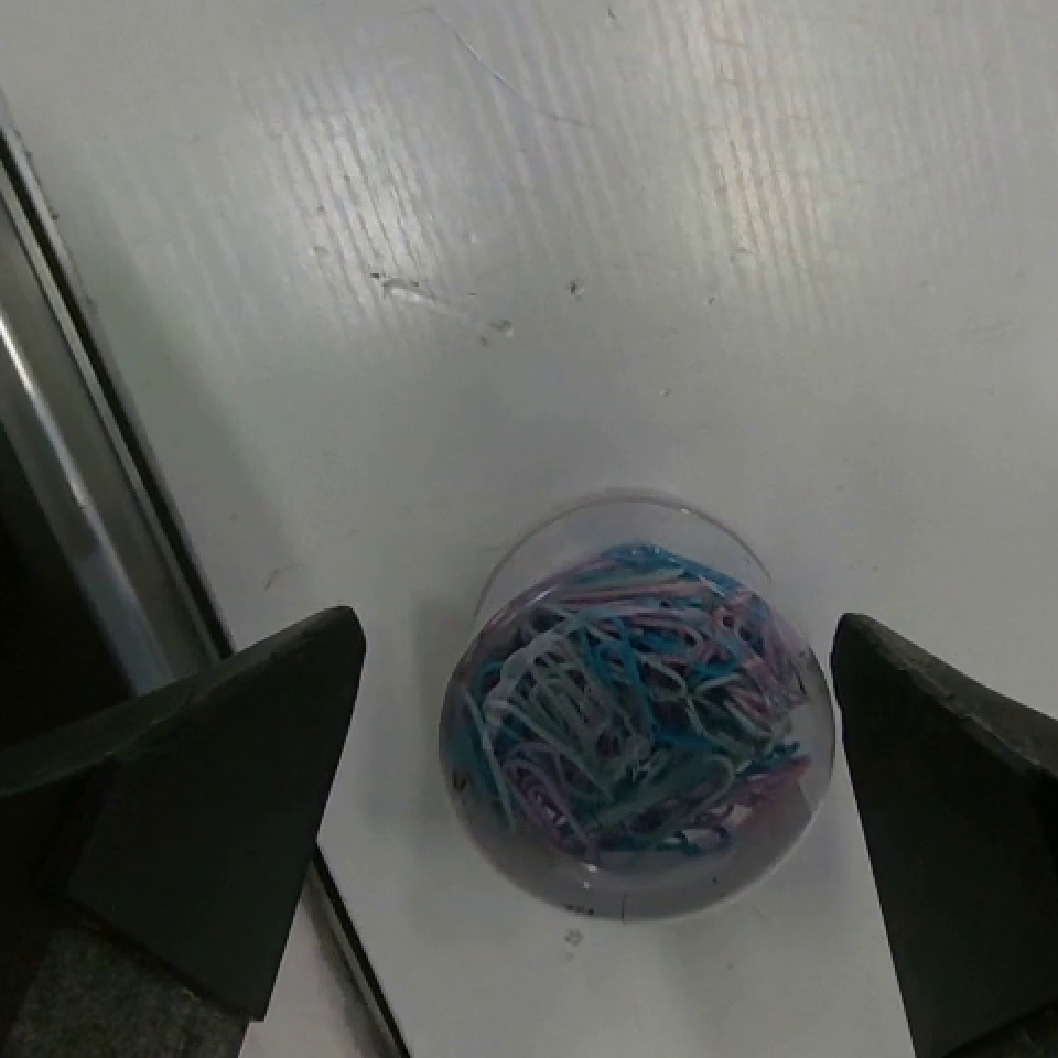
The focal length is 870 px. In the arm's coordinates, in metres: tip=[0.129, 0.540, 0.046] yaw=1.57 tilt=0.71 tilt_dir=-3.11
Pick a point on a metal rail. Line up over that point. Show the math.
Metal rail: pixel (34, 439)
Going straight down, the gripper lands at: (593, 632)
Gap right in the image ≈ -0.106 m
Gap up in the image ≈ 0.033 m
Image right, in the arm's axes = (cos(yaw), sin(yaw)) = (cos(1.57), sin(1.57)) = (0.001, 1.000)
Image up, in the arm's axes = (-sin(yaw), cos(yaw)) = (-1.000, 0.001)
Move = gap right * image right + gap up * image up = -0.106 * (0.001, 1.000) + 0.033 * (-1.000, 0.001) = (-0.033, -0.106) m
Target = tip + move = (0.129, 0.540) + (-0.033, -0.106) = (0.096, 0.434) m
Distance to move = sqrt((-0.033)^2 + (-0.106)^2) = 0.111 m
Lined up before the move (within 0.02 m)? 0.111 >= 0.02, so no
